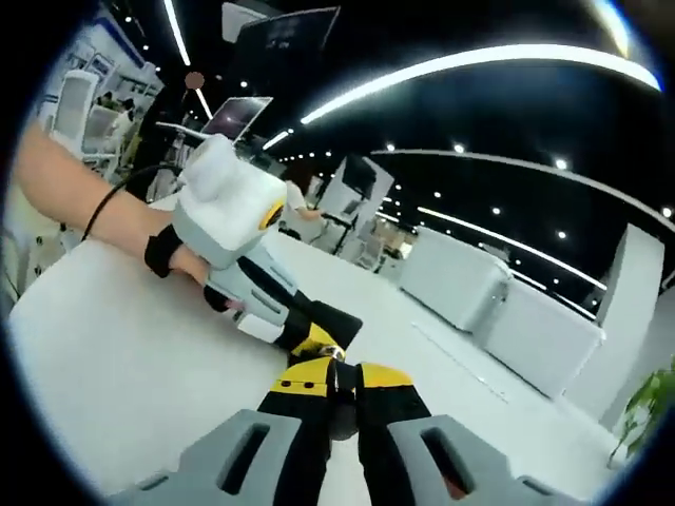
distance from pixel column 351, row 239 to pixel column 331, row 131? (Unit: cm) The distance is about 275.4 cm.
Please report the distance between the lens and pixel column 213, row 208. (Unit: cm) 11.9 cm, roughly.
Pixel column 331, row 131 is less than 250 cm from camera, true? Nope
